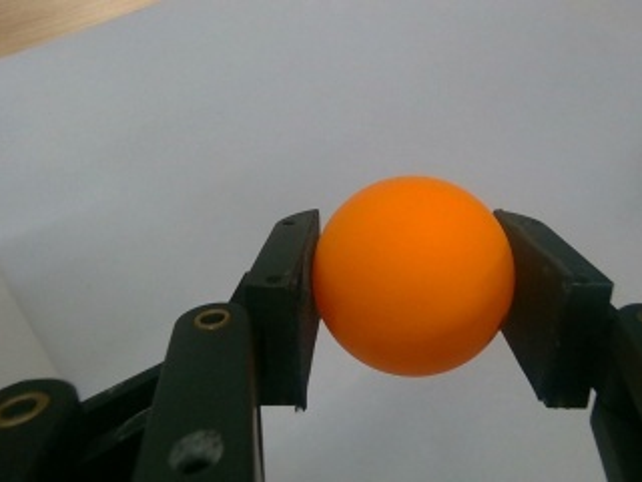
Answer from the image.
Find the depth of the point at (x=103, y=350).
That's 8.4 in.
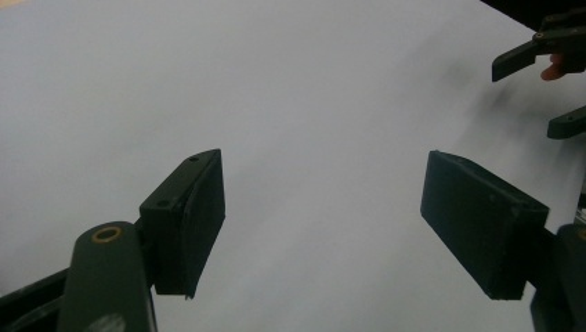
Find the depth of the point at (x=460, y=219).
That's 3.3 in.
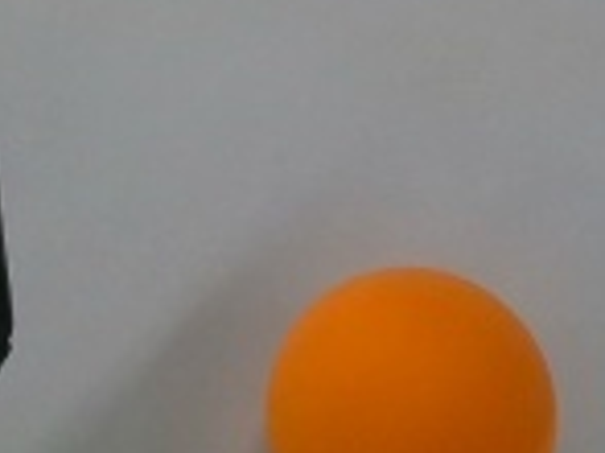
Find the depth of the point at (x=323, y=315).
That's 4.8 in.
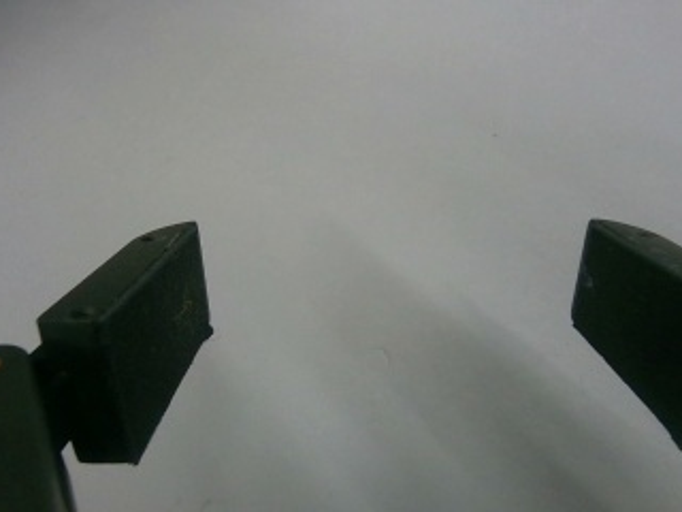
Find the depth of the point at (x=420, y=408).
That's 4.9 in.
